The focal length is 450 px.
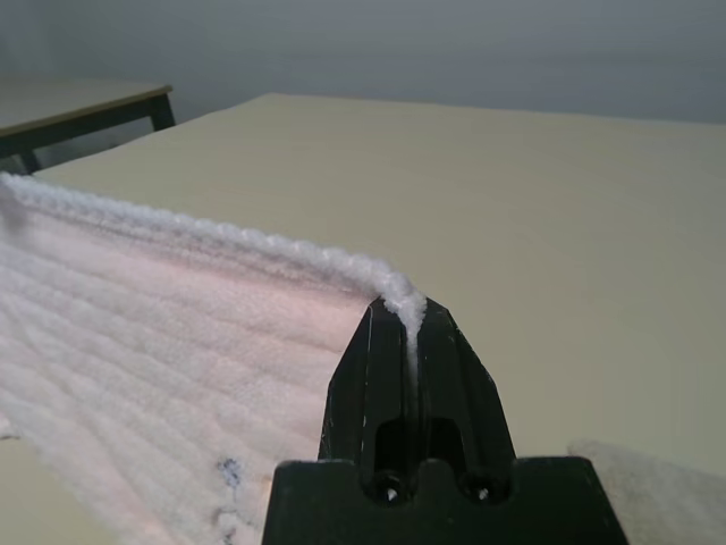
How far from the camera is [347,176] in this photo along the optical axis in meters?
0.617

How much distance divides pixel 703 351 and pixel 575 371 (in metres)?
0.096

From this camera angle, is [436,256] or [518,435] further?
[436,256]

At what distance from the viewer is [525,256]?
421mm

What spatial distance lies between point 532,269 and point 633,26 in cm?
83.7

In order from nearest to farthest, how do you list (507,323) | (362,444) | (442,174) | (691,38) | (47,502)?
(362,444) → (47,502) → (507,323) → (442,174) → (691,38)

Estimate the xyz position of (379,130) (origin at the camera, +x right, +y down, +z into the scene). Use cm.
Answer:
(3.8, -25.7, 80.4)

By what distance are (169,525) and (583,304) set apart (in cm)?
32.0

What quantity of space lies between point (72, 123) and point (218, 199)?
2.548ft

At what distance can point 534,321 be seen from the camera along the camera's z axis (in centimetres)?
34.0

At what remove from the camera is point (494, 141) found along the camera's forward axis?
28.42 inches

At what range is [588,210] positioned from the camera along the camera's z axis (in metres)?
0.494

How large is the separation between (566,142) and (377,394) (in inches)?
28.74

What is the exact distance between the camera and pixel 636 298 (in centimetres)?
35.9

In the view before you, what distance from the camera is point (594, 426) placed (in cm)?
25.9

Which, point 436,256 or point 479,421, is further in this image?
point 436,256

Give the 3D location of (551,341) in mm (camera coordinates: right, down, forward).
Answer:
(140, 50, 322)

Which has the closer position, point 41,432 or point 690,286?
point 41,432

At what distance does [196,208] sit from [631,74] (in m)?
0.964

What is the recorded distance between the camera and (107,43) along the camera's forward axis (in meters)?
1.754

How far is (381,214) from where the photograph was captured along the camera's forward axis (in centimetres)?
51.0

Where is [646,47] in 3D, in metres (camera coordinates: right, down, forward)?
(0.604, -0.474, 0.927)

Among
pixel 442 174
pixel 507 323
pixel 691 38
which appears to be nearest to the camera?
pixel 507 323
